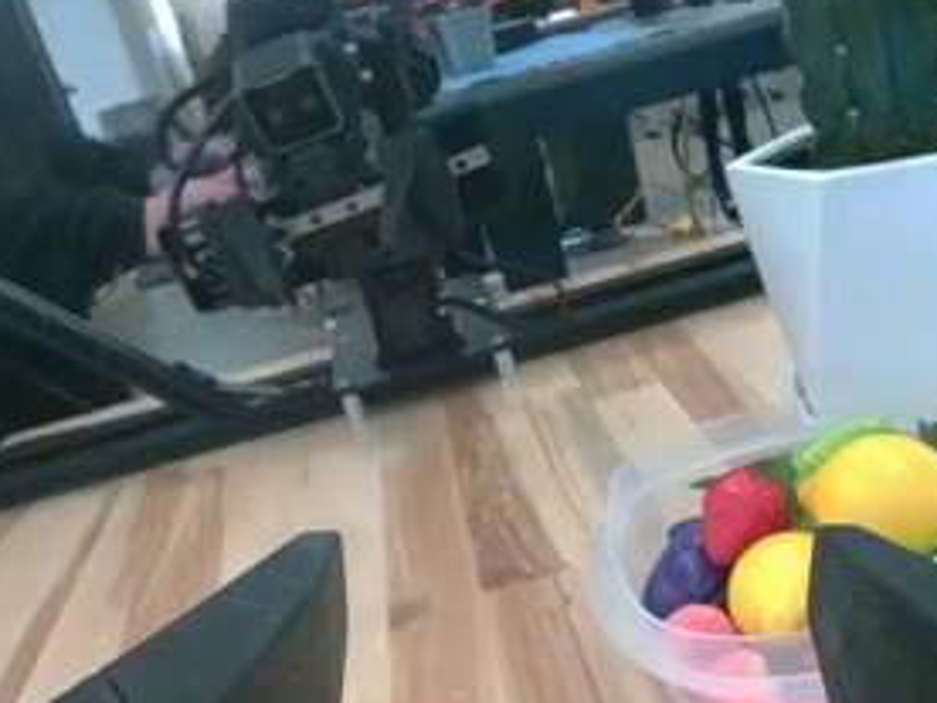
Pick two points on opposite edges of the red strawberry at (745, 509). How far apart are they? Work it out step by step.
Real span ≈ 3.3 cm
Edge pixels: (703, 535), (781, 487)
Span in pixels = √((781 − 703)² + (535 − 487)²) = 92 px
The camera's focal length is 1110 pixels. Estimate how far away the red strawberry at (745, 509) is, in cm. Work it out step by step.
Depth = focal length × real span / span in pixels = 1110 × 3.3 / 92 = 39.8 cm
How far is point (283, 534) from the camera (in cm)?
60.7
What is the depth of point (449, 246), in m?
0.579
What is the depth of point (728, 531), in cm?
39.2
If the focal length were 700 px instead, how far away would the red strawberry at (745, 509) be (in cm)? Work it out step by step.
Depth = focal length × real span / span in pixels = 700 × 3.3 / 92 = 25.1 cm
